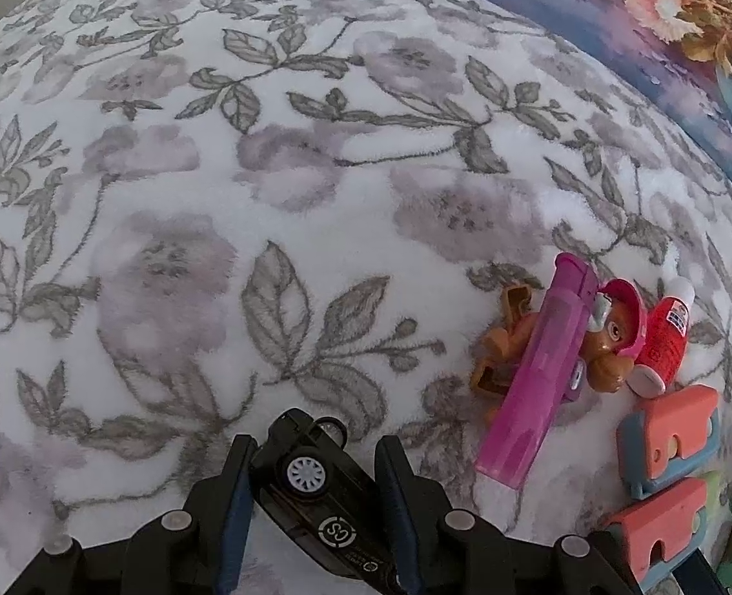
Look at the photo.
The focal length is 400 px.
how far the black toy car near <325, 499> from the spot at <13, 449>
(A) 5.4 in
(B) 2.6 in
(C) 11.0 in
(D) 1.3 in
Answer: A
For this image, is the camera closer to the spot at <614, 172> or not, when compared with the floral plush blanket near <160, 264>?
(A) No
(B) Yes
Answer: A
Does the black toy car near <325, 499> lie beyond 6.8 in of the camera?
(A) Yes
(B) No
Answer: B
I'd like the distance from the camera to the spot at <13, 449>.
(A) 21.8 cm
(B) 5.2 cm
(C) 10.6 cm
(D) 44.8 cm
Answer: C
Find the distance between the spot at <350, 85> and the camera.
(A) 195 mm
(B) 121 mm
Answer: A
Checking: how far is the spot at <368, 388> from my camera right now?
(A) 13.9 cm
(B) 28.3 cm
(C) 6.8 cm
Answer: A
